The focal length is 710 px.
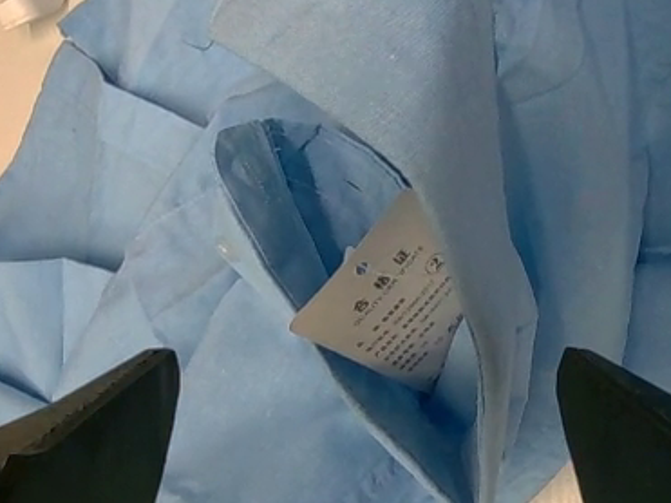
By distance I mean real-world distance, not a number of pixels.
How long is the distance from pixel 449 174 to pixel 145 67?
0.273 metres

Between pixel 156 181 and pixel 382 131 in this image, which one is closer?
pixel 382 131

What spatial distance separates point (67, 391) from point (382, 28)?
265 mm

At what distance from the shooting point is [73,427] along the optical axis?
0.102m

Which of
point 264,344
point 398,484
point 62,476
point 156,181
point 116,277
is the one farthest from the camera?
point 156,181

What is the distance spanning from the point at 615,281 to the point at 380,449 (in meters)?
0.095

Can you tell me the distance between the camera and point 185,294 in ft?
0.940

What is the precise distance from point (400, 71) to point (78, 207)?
302 millimetres

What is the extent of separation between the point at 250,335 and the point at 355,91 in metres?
0.157

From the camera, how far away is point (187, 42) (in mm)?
351

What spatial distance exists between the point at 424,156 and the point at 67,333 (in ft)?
0.987

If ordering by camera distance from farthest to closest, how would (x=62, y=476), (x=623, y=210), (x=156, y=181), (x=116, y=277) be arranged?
(x=156, y=181) > (x=116, y=277) > (x=623, y=210) > (x=62, y=476)

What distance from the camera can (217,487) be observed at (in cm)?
24.7

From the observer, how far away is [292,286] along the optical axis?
219 millimetres

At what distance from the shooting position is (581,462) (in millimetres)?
134

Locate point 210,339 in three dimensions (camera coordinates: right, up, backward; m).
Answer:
(-0.048, -0.034, -0.274)

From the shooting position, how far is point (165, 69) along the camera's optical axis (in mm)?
358

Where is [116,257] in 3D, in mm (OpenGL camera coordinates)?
(-111, -3, -368)

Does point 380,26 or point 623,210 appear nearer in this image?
point 380,26

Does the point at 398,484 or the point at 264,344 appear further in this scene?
the point at 264,344

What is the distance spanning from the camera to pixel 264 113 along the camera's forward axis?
281 millimetres

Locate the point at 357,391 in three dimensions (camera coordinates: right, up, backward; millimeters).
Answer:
(6, -40, -199)

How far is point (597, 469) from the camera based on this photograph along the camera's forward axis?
0.406 feet
